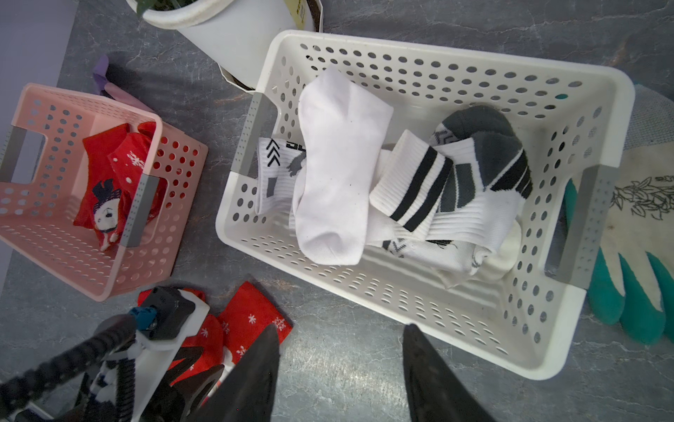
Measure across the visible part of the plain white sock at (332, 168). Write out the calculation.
Actual size ≈ 16.1 cm
Endpoints: (313, 261), (351, 82)
Size in the image = √((351 - 313)² + (261 - 82)²) = 183 px
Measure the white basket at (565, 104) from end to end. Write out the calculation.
Actual size ≈ 29.4 cm
Endpoints: (245, 124), (601, 232)
Size in the image = √((601 - 245)² + (232 - 124)²) = 372 px
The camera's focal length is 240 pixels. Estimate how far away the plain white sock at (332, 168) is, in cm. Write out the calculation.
Distance from the camera = focal length × actual size / size in the image = 240 × 16.1 / 183 = 21.1 cm
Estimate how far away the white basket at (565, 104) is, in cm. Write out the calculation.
Distance from the camera = focal length × actual size / size in the image = 240 × 29.4 / 372 = 19.0 cm
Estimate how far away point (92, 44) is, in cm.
44.3
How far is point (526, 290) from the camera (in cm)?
19.7
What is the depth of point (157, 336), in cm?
18.4
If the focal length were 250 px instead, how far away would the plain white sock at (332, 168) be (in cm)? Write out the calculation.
Distance from the camera = focal length × actual size / size in the image = 250 × 16.1 / 183 = 22.0 cm
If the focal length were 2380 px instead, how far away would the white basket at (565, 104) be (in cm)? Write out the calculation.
Distance from the camera = focal length × actual size / size in the image = 2380 × 29.4 / 372 = 188.1 cm
